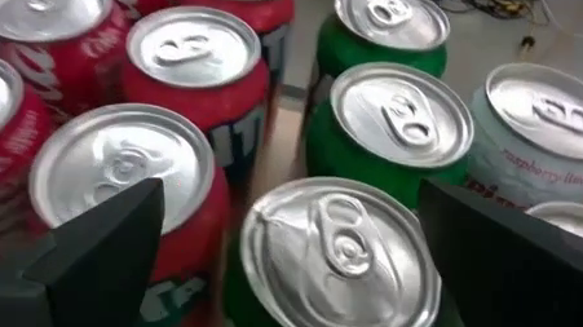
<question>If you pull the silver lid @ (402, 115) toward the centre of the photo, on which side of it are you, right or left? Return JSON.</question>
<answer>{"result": "left"}</answer>
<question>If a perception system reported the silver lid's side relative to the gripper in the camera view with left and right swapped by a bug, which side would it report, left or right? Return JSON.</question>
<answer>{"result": "left"}</answer>
